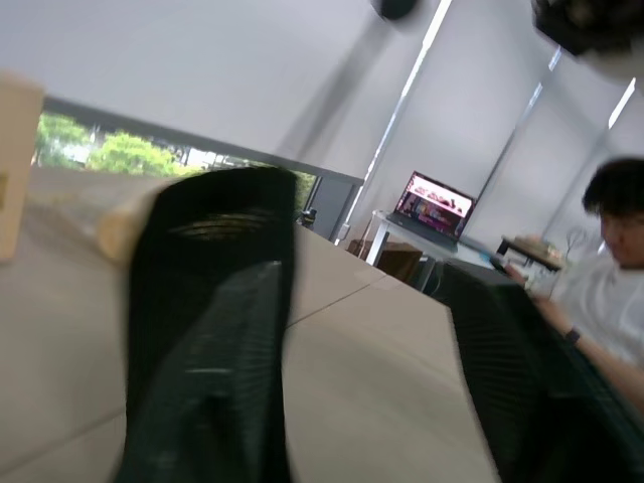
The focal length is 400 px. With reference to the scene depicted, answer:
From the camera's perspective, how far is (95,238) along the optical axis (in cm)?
39.0

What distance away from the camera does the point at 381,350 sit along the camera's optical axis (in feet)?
1.389

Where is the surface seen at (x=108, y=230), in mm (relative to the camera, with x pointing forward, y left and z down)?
(362, 197, -11)

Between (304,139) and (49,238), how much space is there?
3.321 feet

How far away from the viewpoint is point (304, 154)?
4.373ft

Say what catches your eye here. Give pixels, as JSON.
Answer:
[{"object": "person", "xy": [604, 263]}, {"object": "pouch", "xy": [201, 231]}]

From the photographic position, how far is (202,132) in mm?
1023

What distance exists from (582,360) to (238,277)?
0.065 metres

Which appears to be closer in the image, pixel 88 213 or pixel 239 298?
pixel 239 298

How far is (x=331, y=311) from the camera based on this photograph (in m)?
0.472

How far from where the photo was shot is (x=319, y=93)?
1.242 meters

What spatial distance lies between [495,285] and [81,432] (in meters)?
0.222

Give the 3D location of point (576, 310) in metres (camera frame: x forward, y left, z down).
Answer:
(0.988, -0.640, 0.172)

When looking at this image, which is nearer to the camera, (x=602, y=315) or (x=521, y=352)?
(x=521, y=352)

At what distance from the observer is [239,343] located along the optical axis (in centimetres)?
6.8

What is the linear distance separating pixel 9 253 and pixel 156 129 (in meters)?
0.697

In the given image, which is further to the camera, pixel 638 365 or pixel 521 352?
pixel 638 365

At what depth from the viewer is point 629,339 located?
0.887 metres
